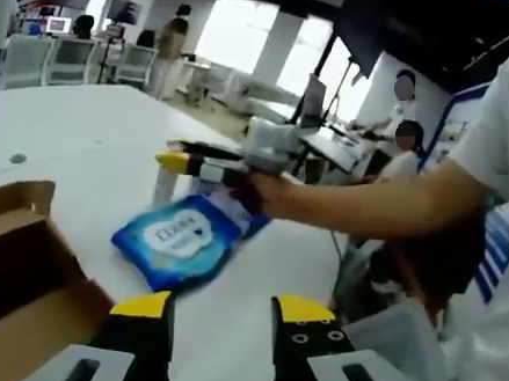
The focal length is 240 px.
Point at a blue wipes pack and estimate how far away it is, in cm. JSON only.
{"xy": [181, 242], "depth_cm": 32.5}
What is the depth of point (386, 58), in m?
3.148
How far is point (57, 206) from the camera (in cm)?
32.9
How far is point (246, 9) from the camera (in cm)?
427.4
